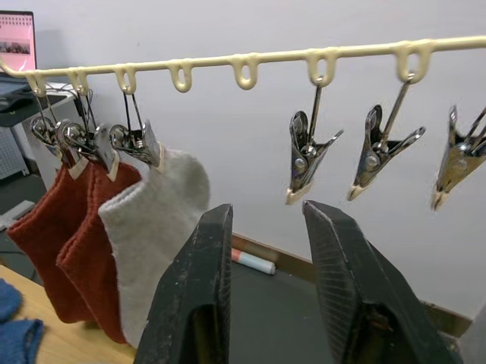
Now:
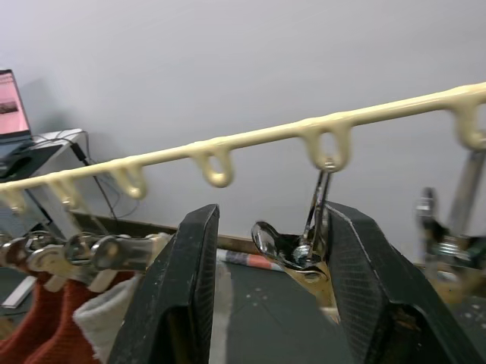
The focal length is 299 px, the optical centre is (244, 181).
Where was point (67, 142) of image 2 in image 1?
[72, 95]
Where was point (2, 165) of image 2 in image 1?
[3, 100]
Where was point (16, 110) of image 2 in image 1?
[28, 53]
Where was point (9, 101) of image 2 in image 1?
[24, 43]
